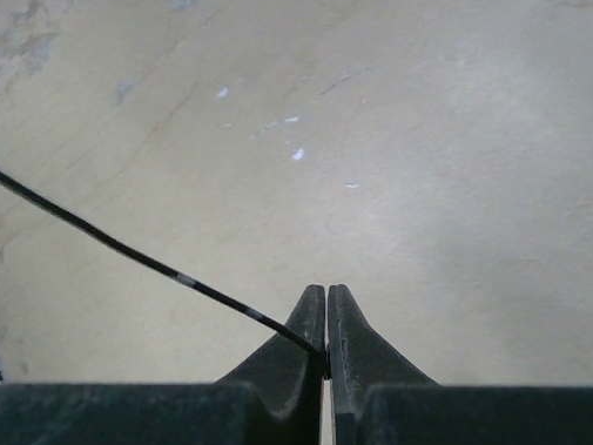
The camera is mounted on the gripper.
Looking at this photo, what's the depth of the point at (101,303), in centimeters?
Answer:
30.6
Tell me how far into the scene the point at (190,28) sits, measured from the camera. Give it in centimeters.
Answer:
33.6
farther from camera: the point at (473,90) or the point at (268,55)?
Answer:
point at (268,55)
